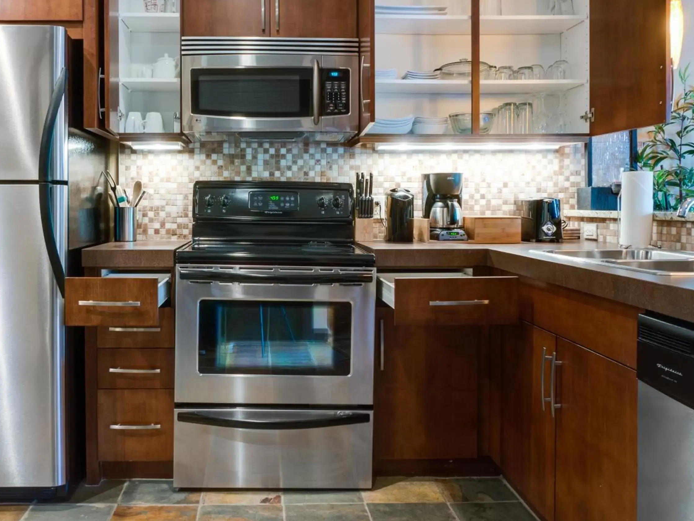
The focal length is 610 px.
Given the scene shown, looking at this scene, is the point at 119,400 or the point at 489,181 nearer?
the point at 119,400

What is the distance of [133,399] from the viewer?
7.22 ft

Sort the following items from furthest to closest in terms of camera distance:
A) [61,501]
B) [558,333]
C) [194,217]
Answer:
[194,217] → [61,501] → [558,333]

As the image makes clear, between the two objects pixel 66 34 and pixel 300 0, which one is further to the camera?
pixel 300 0

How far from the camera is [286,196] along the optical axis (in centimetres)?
250

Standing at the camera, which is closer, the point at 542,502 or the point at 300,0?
the point at 542,502

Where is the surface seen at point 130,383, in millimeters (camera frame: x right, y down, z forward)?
(-782, 445, 2192)

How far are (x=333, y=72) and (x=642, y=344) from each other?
166 cm

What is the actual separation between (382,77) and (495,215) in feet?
2.74

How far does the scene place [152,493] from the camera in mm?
2177

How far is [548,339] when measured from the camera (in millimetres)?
1816

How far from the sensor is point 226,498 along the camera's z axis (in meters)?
2.16

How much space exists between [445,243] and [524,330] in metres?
0.55

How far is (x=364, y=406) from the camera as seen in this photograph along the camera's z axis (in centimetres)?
220

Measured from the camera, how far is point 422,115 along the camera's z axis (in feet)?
9.08

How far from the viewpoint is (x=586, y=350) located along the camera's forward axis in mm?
1590

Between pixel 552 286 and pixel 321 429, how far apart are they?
933 millimetres

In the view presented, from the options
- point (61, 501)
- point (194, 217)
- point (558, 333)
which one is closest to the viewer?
point (558, 333)

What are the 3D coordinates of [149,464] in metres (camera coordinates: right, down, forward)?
(-0.74, 0.76, 2.27)

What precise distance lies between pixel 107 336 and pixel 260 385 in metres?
0.58

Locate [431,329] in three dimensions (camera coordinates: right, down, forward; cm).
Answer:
(31, 25, 227)

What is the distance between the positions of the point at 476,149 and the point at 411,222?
574 mm

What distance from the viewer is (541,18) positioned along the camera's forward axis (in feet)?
8.35
